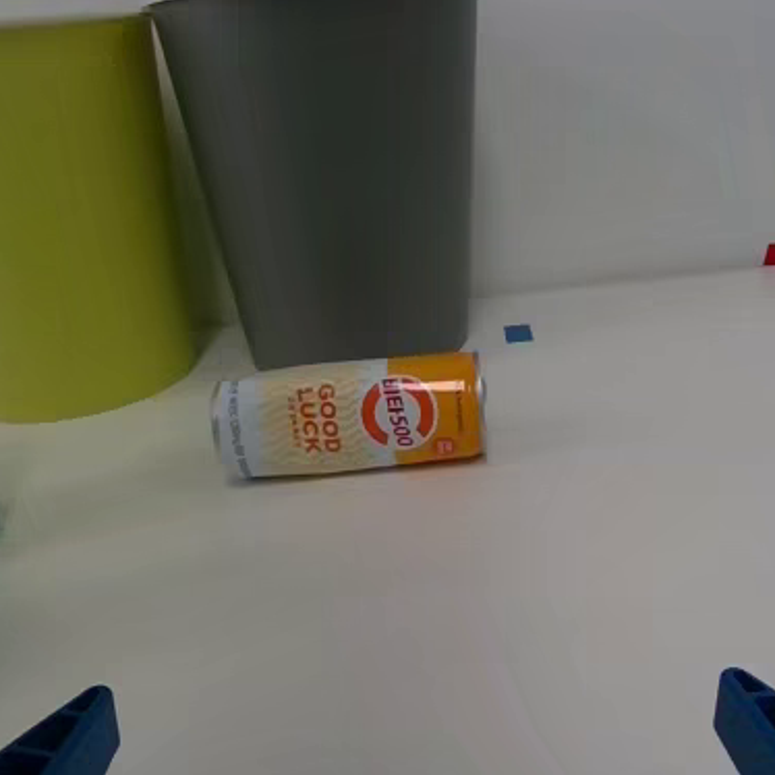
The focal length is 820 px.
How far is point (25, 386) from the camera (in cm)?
51.7
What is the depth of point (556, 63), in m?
0.601
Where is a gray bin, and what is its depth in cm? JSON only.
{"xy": [336, 158], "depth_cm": 45.7}
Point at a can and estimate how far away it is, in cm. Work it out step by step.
Pixel: (432, 407)
Edges: (214, 429), (480, 404)
Span in the image = sqrt((480 - 214)**2 + (429 - 404)**2) = 267 px
Actual span ~ 12.9 cm
Distance = focal length * actual span / span in the image = 820 * 12.9 / 267 = 39.6 cm
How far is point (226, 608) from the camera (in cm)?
32.3
